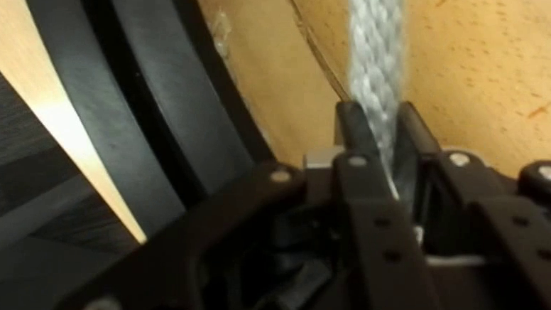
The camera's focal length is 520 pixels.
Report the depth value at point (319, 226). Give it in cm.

12.7 cm

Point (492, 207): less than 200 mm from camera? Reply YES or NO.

YES

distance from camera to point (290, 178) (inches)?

5.0 in

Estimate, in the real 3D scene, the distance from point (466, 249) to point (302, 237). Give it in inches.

1.5 in

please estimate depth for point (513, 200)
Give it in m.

0.107 m

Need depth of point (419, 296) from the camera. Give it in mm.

81 mm

